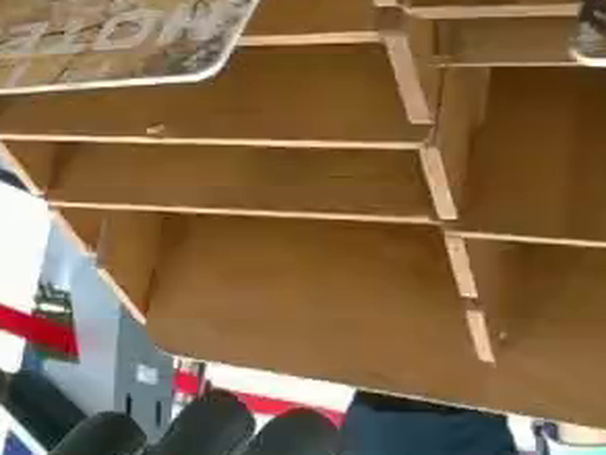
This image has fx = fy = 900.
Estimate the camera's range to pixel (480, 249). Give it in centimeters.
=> approx. 19.8 centimeters
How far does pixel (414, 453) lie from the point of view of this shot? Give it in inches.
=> approx. 65.5 inches
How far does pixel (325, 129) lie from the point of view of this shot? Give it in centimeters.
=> approx. 17.2 centimeters
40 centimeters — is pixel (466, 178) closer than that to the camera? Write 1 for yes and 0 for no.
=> 1
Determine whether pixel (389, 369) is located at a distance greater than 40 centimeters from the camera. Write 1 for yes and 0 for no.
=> 0
